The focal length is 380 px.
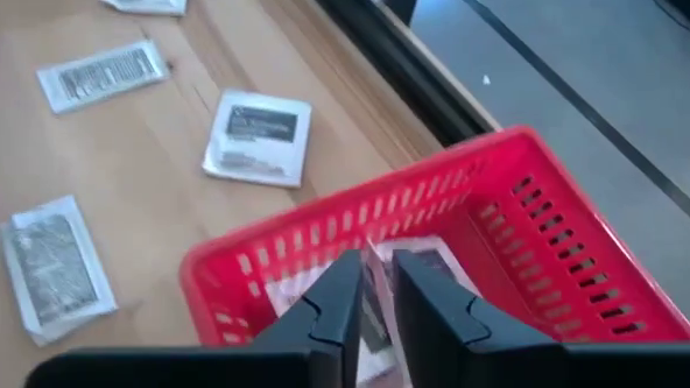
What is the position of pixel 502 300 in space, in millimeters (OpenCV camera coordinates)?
(77, 52, 184)

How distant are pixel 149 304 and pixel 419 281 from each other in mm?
132

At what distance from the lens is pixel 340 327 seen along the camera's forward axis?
0.063 meters

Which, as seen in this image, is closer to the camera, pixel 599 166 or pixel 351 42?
pixel 351 42

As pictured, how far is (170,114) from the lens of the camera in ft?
0.679

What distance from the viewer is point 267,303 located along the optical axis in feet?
0.506

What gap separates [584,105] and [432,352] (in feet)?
5.100

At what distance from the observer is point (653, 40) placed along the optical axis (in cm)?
158.3

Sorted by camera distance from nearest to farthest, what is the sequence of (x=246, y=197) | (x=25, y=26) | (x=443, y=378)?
(x=443, y=378), (x=246, y=197), (x=25, y=26)

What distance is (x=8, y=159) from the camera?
18.2cm

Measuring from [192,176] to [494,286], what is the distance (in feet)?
0.530

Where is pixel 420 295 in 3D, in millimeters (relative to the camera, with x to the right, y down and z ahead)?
(15, 21, 78)

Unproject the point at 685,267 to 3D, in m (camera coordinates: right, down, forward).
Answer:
(0.992, 0.214, 1.094)

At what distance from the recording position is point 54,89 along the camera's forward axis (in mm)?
203

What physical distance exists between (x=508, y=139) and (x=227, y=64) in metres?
0.166

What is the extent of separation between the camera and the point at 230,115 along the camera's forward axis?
212 millimetres

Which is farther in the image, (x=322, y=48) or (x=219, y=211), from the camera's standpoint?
(x=322, y=48)

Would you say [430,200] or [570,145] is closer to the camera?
[430,200]

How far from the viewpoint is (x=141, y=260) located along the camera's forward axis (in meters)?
0.170

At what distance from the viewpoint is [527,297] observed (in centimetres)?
17.8

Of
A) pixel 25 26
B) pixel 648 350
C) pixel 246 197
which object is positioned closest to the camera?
pixel 648 350

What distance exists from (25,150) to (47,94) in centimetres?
3.6

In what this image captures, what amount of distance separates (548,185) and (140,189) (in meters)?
0.189
